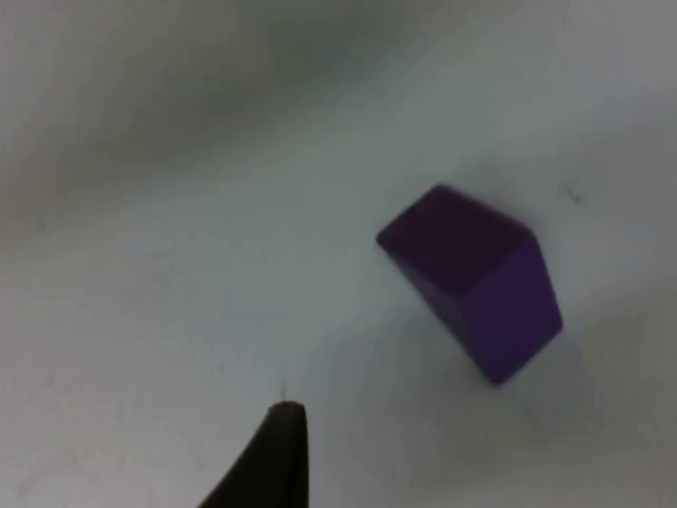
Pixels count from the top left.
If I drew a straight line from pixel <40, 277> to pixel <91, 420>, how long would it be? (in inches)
1.9
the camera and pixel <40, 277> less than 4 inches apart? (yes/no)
No
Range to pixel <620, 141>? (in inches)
9.2
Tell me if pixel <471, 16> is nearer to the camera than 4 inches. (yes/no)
No
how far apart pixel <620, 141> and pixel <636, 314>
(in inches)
2.5
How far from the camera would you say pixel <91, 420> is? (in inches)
7.7
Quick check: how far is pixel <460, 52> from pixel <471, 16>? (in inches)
0.6
